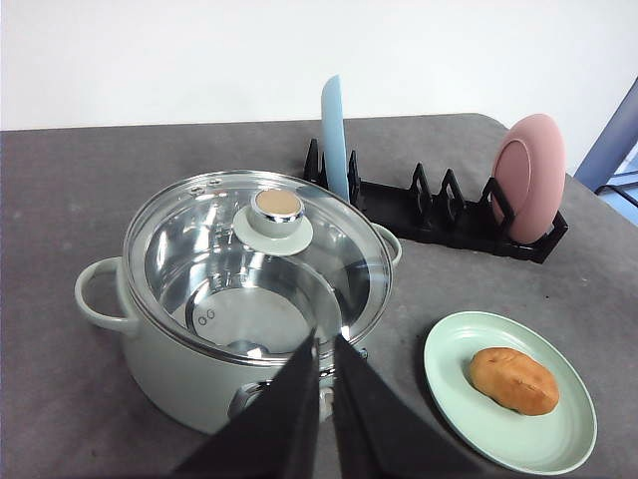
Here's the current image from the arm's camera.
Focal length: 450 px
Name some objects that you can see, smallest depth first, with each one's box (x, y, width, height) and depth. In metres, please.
- bread roll: [470, 347, 89, 68]; 0.493 m
- light green plate: [424, 311, 173, 164]; 0.500 m
- glass pot lid: [123, 171, 269, 194]; 0.513 m
- light blue plate: [321, 76, 28, 127]; 0.593 m
- pink plate: [491, 114, 74, 129]; 0.659 m
- black dish rack: [303, 139, 265, 124]; 0.757 m

